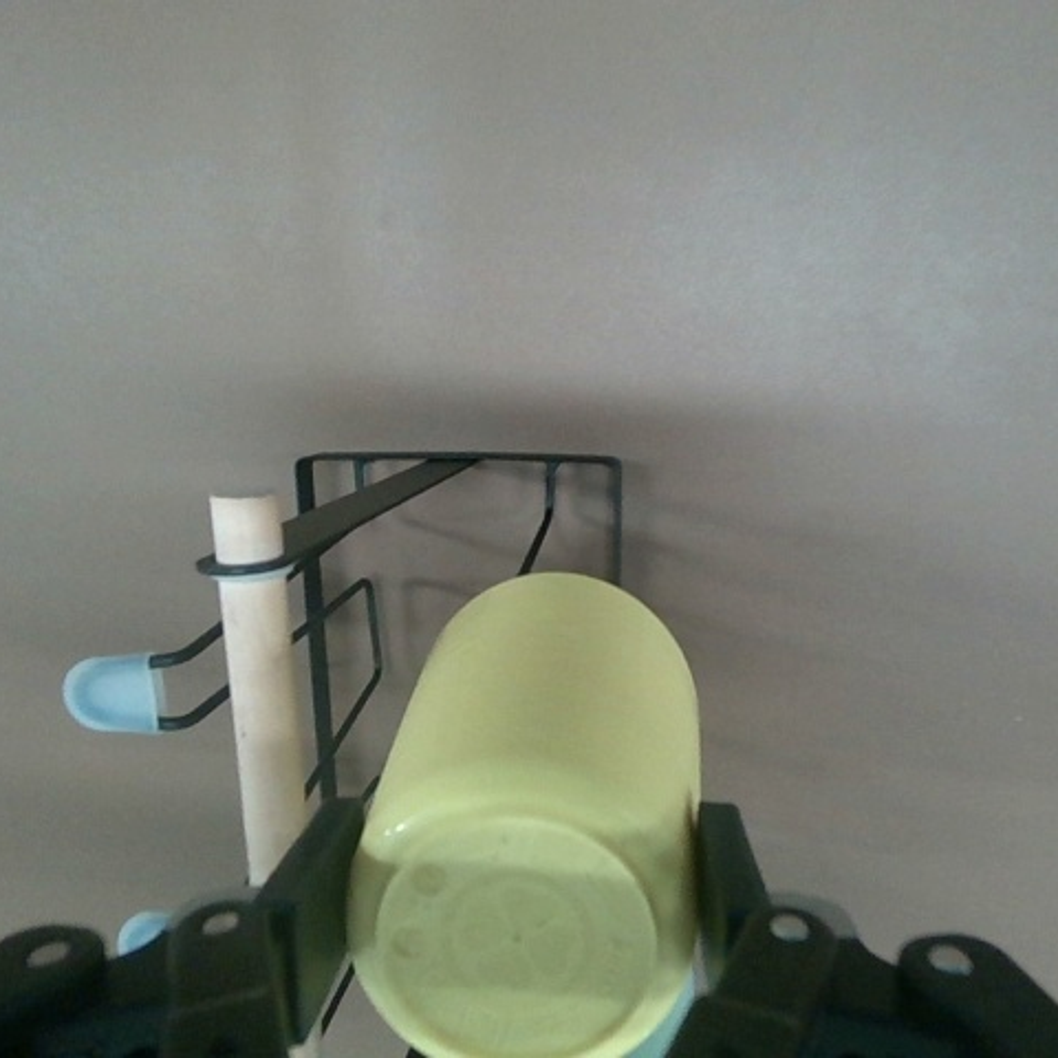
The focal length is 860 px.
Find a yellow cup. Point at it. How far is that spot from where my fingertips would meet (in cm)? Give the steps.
Where the fingertips would meet: pixel (535, 843), depth ≈ 16.4 cm
Yellow cup: pixel (525, 924), depth ≈ 12.7 cm
Forward = object depth − fingertip depth = 12.7 − 16.4 = -3.7 cm
Right of the fingertips ≈ 0.1 cm
Down from the fingertips ≈ -0.1 cm
Straight-line distance = √(forward² + right² + down²) = √((-3.7)² + 0.1² + (-0.1)²) = 3.7 cm
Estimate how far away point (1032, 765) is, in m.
0.343
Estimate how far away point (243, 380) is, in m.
0.347
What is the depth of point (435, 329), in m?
0.334
